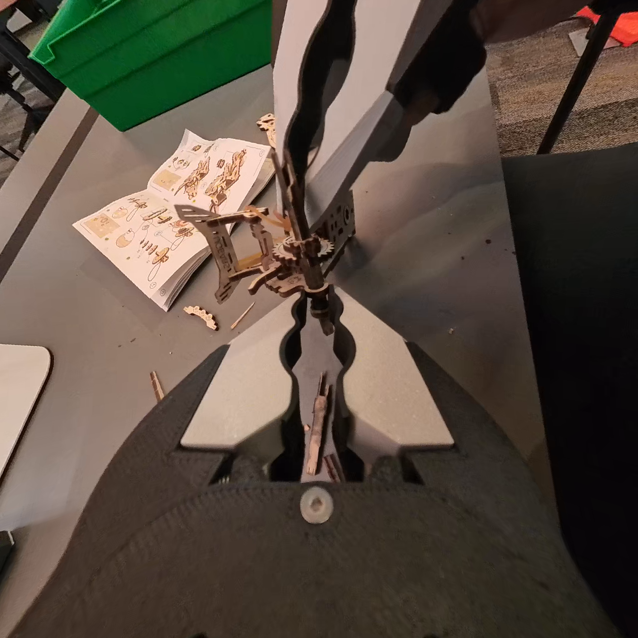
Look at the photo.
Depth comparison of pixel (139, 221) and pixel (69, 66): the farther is pixel (69, 66).
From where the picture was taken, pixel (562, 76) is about 1010 mm away.
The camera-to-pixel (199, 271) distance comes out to 243 mm.
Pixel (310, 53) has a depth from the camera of 110 mm.
